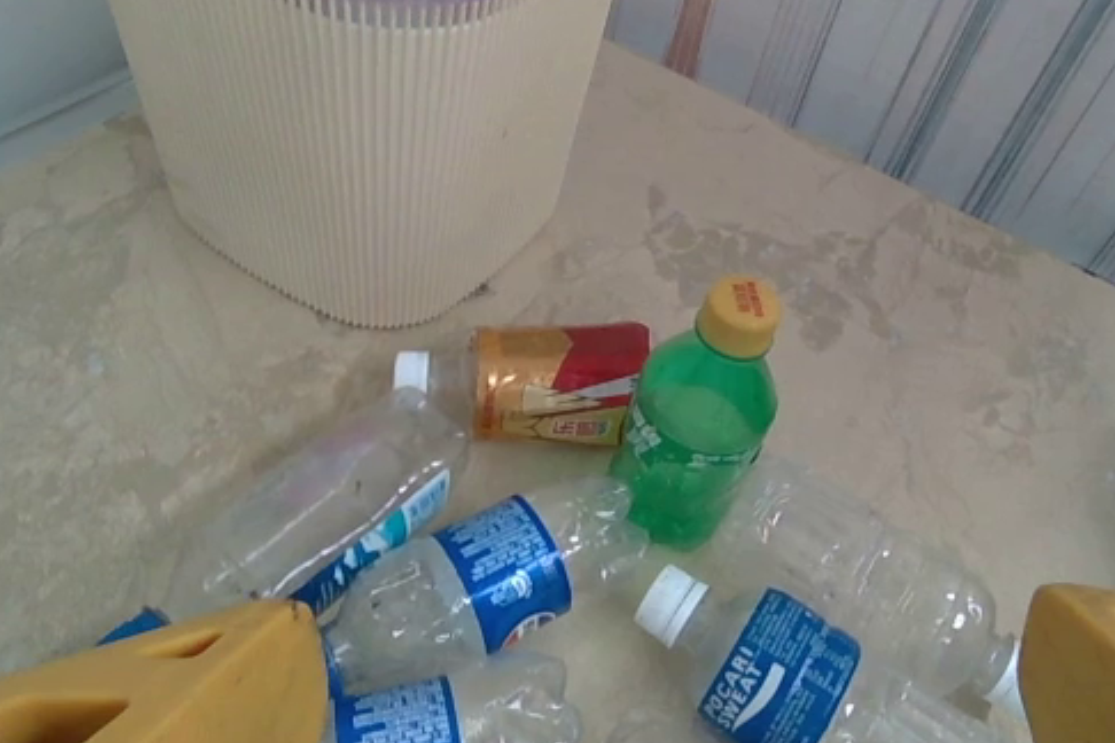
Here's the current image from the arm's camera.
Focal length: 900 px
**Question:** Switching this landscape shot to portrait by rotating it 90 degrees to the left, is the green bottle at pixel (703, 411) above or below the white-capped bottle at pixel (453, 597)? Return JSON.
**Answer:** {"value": "above"}

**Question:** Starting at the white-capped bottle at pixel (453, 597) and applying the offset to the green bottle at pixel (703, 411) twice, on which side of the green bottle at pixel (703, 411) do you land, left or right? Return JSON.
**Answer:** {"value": "right"}

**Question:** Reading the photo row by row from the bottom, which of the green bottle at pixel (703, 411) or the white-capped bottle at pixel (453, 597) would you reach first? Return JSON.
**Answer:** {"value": "the white-capped bottle"}

